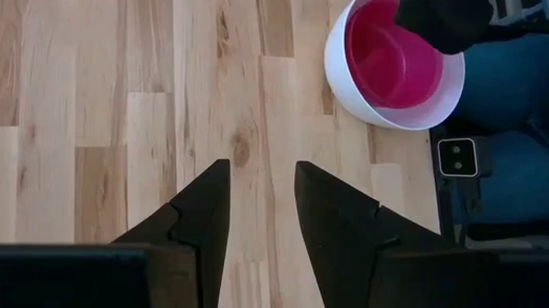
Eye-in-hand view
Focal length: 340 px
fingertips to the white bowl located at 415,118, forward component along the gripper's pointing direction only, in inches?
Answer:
Close to 9 in.
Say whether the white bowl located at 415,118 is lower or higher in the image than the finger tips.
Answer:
In the image, the white bowl located at 415,118 appears higher than the finger tips.
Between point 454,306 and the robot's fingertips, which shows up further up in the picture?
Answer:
The robot's fingertips are further up in the picture.
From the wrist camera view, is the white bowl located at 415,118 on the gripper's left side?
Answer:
Nope
